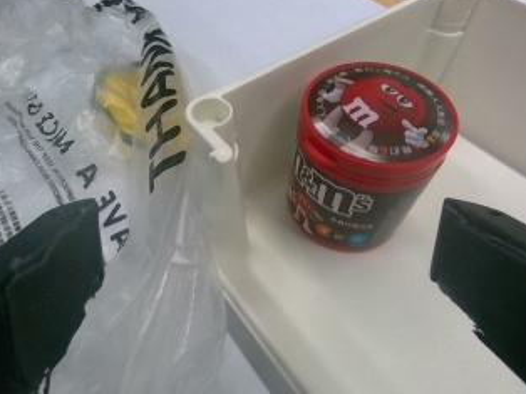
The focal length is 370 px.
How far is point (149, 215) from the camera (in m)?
0.173
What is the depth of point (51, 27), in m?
0.267
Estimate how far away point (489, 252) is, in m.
0.073
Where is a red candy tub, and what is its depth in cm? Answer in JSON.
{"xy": [371, 156], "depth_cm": 13.8}
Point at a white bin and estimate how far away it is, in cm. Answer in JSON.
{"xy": [518, 93], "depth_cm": 20.8}
